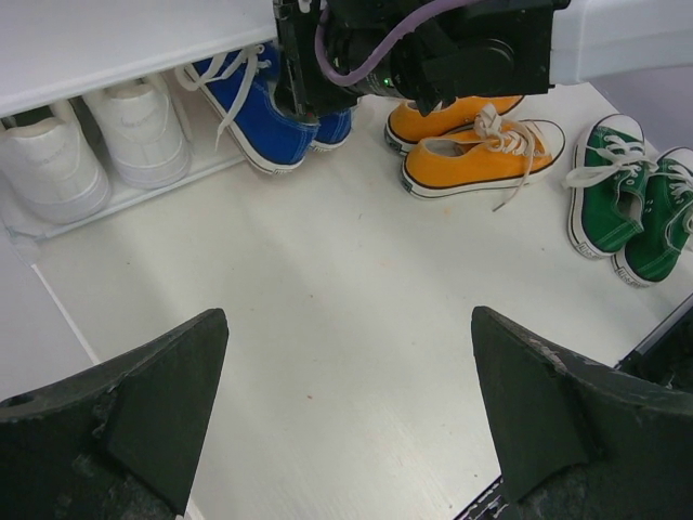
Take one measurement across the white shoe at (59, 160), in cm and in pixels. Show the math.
Real span ~ 7.4 cm
Edges: (12, 185), (89, 146)
Span in the image = sqrt((89 - 12)**2 + (185 - 146)**2) = 86 px
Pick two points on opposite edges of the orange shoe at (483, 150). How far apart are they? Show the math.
Real span ~ 9.9 cm
Edges: (483, 108), (483, 189)
Span in the image = 189 - 108 = 81 px
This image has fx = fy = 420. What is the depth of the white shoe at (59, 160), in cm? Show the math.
Distance = focal length * real span / span in the image = 420 * 7.4 / 86 = 36.1 cm
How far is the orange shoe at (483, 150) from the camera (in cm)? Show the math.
Distance = focal length * real span / span in the image = 420 * 9.9 / 81 = 51.3 cm
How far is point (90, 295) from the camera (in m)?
0.41
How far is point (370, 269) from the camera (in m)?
0.48
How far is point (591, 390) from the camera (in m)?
0.07
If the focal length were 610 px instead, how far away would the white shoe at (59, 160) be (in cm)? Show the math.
Distance = focal length * real span / span in the image = 610 * 7.4 / 86 = 52.5 cm
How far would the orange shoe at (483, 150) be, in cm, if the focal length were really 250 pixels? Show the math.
Distance = focal length * real span / span in the image = 250 * 9.9 / 81 = 30.6 cm
